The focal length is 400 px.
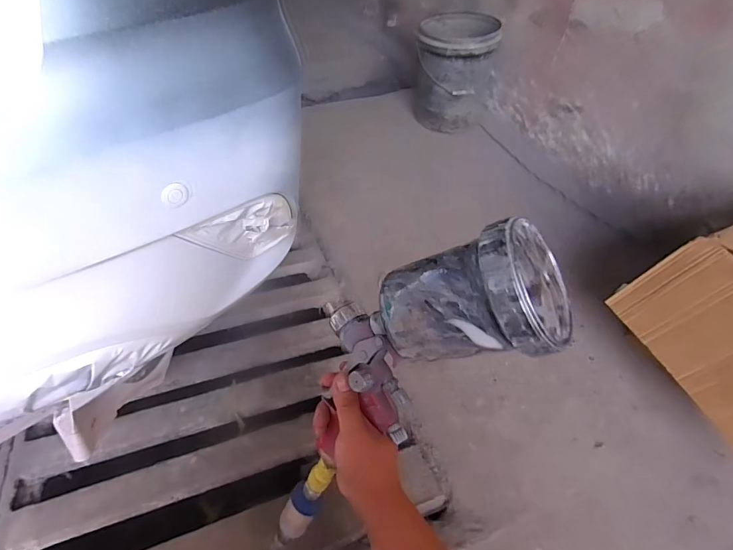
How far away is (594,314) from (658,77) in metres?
0.743

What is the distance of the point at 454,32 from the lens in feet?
5.633

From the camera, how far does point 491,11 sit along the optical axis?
5.414 ft

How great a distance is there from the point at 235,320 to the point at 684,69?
138.8cm

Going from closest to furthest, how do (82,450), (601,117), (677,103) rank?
(82,450), (677,103), (601,117)

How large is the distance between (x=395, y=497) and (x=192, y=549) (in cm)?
48.3

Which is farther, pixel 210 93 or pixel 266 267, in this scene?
pixel 266 267

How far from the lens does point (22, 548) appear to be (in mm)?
642

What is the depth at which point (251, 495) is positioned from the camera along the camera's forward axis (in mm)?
889

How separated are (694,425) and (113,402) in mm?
1104

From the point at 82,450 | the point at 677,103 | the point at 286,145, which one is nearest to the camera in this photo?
the point at 286,145

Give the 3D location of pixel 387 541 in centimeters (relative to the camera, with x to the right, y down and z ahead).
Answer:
(1.6, 23.0, 35.7)

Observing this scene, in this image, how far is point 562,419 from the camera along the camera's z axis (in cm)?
90.1

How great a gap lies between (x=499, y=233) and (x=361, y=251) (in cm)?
102.5

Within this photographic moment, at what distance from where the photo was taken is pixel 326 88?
2596 millimetres

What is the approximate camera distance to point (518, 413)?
903mm

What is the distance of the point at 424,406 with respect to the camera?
866 mm

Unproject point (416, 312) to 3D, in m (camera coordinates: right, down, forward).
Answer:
(0.036, 0.028, 0.310)

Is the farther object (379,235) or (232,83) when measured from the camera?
(379,235)

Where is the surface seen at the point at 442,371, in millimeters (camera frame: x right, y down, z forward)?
(167, 220, 941)

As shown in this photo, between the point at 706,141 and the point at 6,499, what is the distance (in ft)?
5.911

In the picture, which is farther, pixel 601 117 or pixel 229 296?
pixel 601 117

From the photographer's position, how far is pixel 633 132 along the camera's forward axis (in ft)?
4.341
